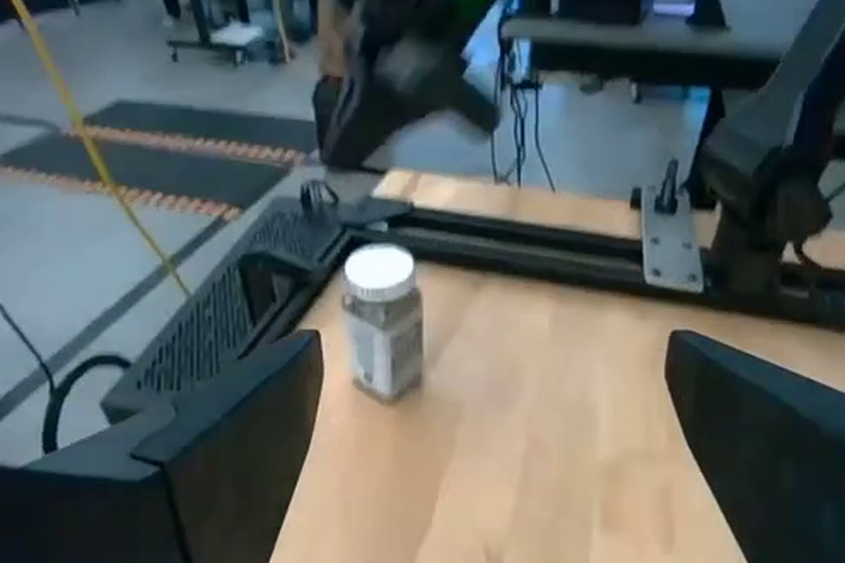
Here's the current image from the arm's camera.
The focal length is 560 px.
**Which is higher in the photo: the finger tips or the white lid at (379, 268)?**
the white lid at (379, 268)

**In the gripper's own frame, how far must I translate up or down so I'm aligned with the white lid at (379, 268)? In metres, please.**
down by 0.07 m

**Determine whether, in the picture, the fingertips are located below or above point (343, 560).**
above

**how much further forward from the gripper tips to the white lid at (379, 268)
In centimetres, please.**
approximately 23 cm

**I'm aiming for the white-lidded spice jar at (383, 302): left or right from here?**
left

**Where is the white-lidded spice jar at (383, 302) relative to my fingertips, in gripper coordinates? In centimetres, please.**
left by 5 cm, then down by 8 cm, then forward by 22 cm

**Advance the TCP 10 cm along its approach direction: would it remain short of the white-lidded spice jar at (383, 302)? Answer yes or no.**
yes

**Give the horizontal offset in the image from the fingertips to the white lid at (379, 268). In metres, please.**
left by 0.05 m

